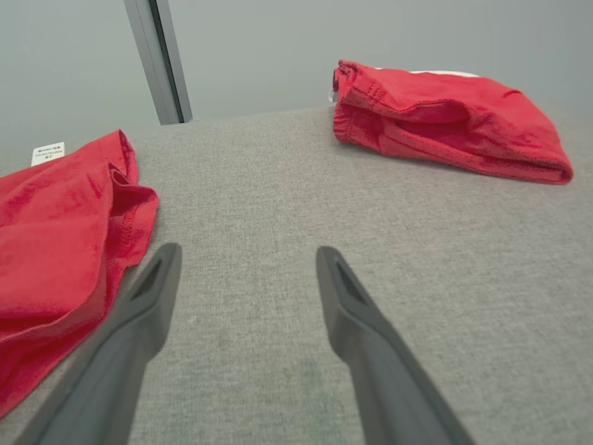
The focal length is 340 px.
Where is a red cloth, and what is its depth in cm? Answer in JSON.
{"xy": [449, 119], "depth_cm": 21.5}
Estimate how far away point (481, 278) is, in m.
0.160
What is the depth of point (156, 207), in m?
0.213
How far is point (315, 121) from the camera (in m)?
0.315
